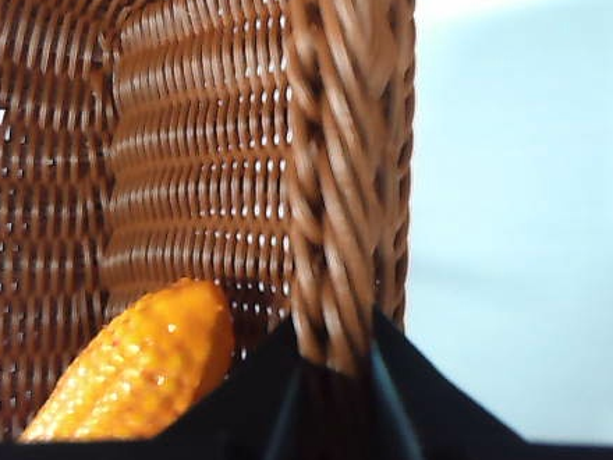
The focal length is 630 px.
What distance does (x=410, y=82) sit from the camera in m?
0.146

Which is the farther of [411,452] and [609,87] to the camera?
[609,87]

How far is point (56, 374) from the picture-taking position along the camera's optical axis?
235 millimetres

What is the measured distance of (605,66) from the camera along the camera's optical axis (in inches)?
12.42

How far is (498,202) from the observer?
326 mm

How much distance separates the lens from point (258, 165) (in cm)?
19.7

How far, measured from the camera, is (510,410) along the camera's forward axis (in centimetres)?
29.0

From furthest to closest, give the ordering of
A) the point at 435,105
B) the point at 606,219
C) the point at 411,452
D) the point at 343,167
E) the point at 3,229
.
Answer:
the point at 435,105 > the point at 606,219 > the point at 3,229 > the point at 343,167 > the point at 411,452

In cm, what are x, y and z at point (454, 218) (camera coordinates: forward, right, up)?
(33.8, 8.1, 0.6)

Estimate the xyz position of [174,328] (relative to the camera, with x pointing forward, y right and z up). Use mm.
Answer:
(178, -36, -27)

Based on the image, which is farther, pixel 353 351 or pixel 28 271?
pixel 28 271

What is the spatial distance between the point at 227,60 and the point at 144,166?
5.4cm

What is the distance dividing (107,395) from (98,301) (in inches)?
3.28

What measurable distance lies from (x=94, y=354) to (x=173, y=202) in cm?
6.1

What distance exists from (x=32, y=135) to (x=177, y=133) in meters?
0.057

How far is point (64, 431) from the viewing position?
16.8cm

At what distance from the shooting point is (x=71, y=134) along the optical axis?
243 mm

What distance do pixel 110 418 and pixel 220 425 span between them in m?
0.090

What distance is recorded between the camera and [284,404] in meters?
0.091

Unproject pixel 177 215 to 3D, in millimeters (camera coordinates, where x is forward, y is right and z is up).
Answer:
(219, -44, 5)

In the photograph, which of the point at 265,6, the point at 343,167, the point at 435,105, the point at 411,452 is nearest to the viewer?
the point at 411,452

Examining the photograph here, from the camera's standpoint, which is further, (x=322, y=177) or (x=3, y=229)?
(x=3, y=229)

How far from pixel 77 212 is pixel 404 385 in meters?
0.183
